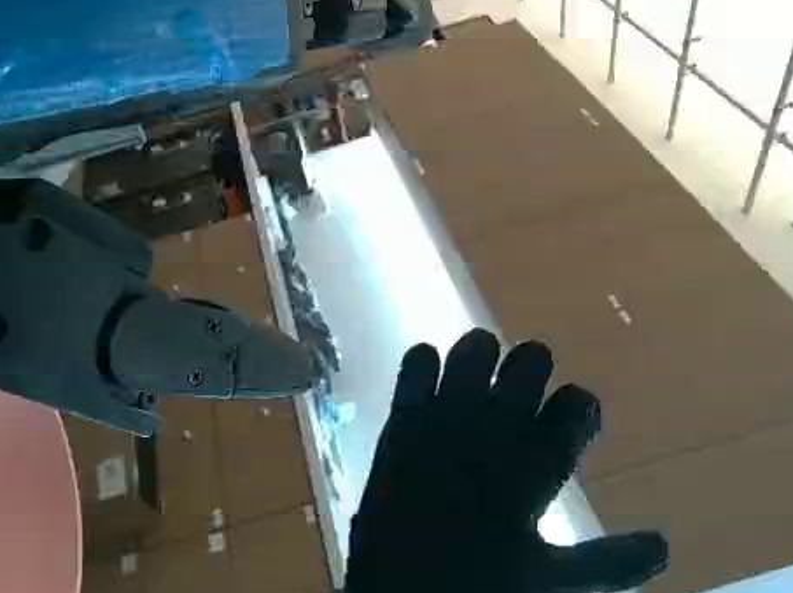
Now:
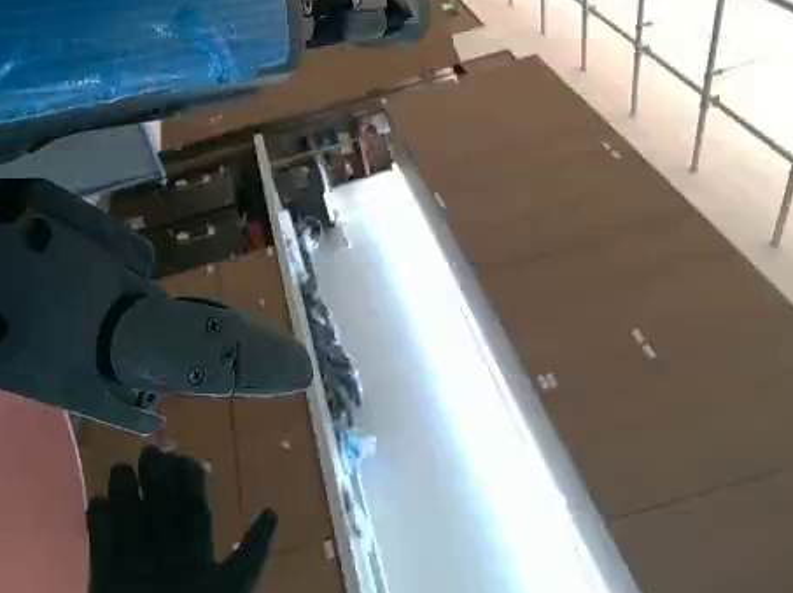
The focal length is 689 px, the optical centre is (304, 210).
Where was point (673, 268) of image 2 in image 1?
[648, 235]
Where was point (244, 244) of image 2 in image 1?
[221, 210]
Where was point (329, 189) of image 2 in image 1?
[307, 155]
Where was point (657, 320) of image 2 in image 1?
[631, 285]
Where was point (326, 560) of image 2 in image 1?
[306, 523]
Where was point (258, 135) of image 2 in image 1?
[236, 103]
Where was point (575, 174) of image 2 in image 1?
[553, 140]
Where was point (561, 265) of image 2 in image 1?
[539, 231]
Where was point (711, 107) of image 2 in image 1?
[688, 75]
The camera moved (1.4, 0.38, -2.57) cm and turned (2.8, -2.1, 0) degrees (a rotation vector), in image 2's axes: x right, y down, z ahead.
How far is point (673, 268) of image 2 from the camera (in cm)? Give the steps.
Same point in image 1: (648, 235)
Lens distortion: small
With the camera's turn undone = (648, 235) rotated by (-2.8, 2.1, 0) degrees = (681, 270)
Parallax in x = 681 - 673 = 8 px, too small to triangulate
Depth by eye ≈ 235.5 cm
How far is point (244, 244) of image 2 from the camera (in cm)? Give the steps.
Same point in image 1: (221, 210)
Lens distortion: small
With the camera's turn undone = (221, 210) rotated by (-2.8, 2.1, 0) degrees = (246, 244)
Parallax in x = 246 - 244 = 2 px, too small to triangulate
Depth by eye ≈ 327.5 cm
